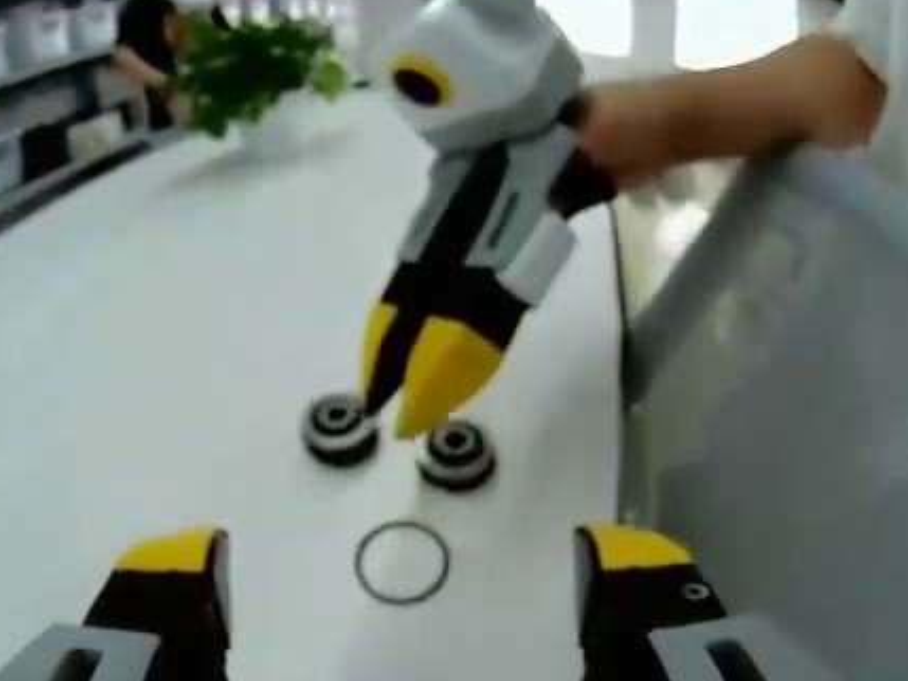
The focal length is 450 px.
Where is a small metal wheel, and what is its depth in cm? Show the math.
Location: (341, 438)
Opposite edges: (301, 430), (377, 430)
Size in pixels = 377 - 301 = 76 px
Actual size ≈ 4.2 cm
Depth = focal length · actual size / size in pixels = 450 · 4.2 / 76 = 24.9 cm
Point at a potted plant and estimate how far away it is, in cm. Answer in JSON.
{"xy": [246, 77], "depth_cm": 67.9}
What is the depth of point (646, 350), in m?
0.291
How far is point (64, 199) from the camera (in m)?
0.883
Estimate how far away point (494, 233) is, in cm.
16.3
